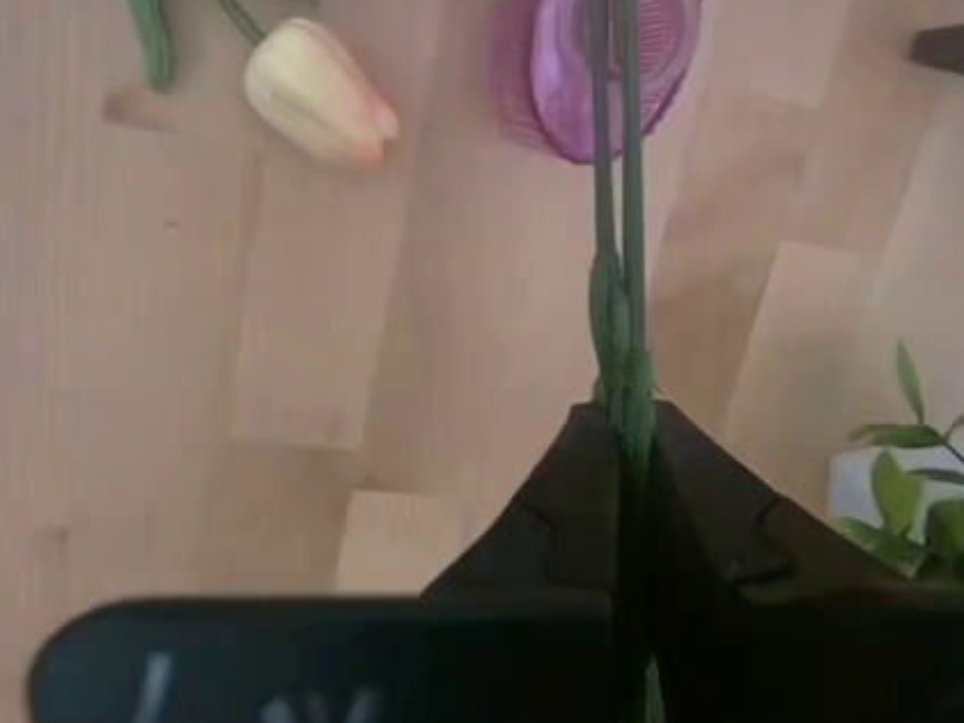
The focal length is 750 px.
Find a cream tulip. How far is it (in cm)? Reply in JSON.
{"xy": [322, 88], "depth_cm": 20.5}
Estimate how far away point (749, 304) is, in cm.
28.7
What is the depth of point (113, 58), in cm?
21.6
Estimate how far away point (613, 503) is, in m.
0.073
